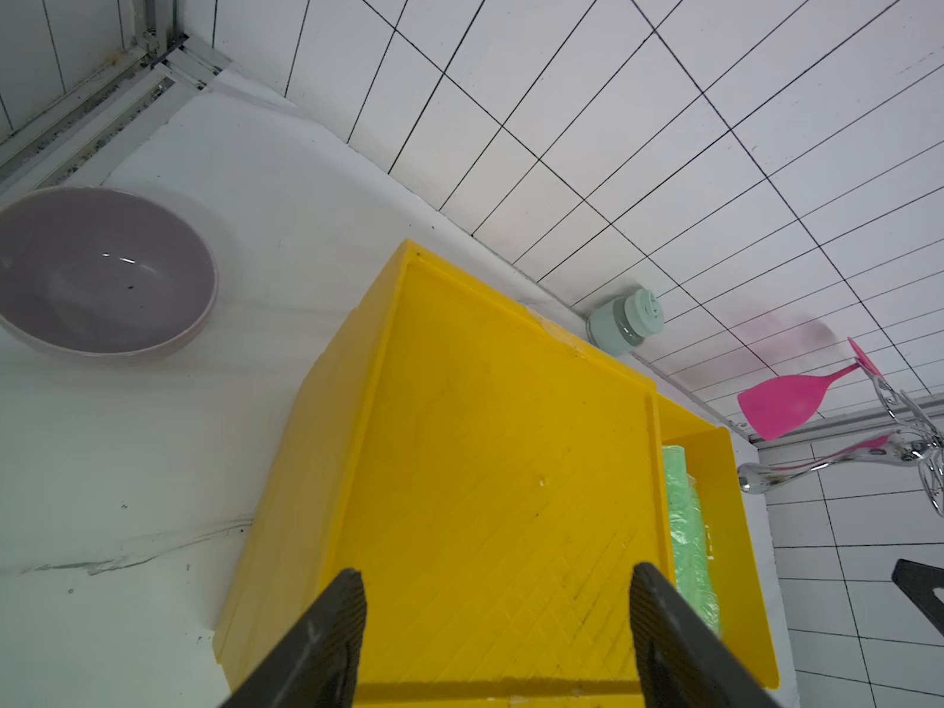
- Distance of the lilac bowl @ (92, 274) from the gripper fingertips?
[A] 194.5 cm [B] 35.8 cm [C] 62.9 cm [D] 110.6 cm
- [B] 35.8 cm
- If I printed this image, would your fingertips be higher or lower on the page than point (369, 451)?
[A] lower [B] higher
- [A] lower
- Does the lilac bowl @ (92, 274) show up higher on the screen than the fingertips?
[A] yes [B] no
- [A] yes
